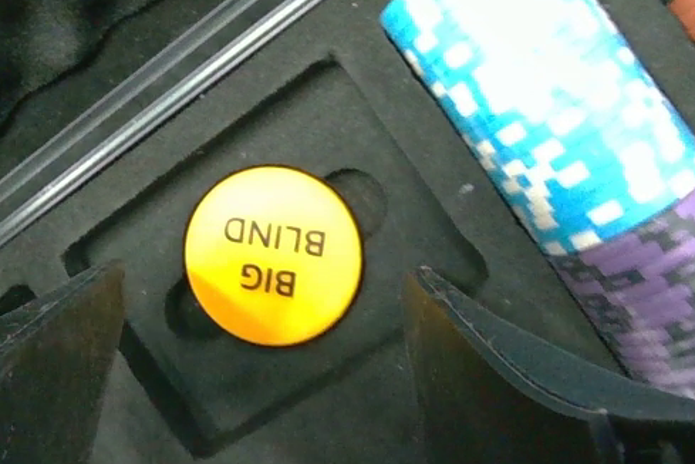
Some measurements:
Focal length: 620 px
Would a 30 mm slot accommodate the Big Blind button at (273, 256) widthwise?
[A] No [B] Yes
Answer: A
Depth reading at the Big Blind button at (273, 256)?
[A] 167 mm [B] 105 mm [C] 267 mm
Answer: A
